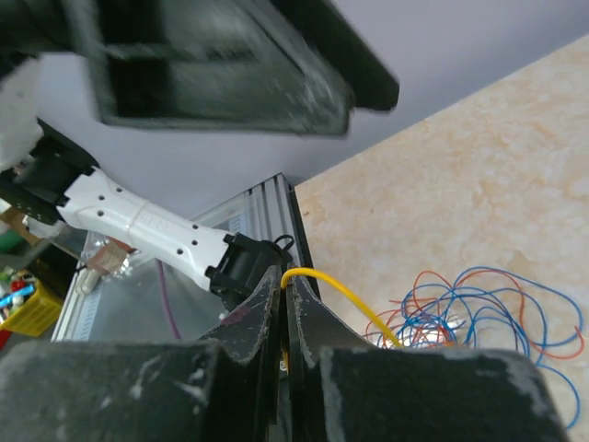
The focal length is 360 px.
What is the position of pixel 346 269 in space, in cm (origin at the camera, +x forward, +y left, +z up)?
(52.3, -7.5, -6.5)

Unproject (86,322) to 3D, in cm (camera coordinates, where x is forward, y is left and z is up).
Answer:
(74.6, 43.5, -20.6)

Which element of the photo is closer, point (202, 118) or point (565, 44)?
point (202, 118)

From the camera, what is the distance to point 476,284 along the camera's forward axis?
42.0 centimetres

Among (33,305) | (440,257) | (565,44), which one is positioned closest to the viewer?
(440,257)

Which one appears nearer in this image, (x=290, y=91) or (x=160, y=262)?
(x=290, y=91)

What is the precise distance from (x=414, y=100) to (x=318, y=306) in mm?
662

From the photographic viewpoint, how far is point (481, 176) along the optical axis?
1.660ft

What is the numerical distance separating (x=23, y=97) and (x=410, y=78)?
1.888ft

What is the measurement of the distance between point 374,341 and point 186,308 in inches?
13.59

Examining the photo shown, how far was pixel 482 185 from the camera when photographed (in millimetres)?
496

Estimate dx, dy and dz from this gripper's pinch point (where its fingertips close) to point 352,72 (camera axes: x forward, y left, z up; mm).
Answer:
(5, -29, 85)

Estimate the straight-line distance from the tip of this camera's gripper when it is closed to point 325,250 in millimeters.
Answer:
417

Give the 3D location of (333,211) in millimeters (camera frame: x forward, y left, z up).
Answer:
(605, -66, 21)

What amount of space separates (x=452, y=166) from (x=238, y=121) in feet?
1.641

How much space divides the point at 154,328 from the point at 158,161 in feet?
1.010

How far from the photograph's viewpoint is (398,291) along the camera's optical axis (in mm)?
463

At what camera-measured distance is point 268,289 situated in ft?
0.369

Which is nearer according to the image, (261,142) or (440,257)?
(440,257)

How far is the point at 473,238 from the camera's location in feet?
1.494

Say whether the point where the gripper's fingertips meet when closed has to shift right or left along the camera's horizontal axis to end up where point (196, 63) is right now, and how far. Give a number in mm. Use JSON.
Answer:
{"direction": "left", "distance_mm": 28}

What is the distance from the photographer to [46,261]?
2.463 meters

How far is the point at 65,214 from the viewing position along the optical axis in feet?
1.339

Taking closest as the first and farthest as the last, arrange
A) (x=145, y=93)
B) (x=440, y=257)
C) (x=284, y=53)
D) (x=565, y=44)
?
(x=284, y=53)
(x=145, y=93)
(x=440, y=257)
(x=565, y=44)

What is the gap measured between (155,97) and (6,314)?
8.990 feet

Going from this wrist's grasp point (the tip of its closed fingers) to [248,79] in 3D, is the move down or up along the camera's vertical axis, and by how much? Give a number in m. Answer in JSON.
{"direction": "up", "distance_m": 0.064}

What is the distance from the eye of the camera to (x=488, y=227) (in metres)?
0.455
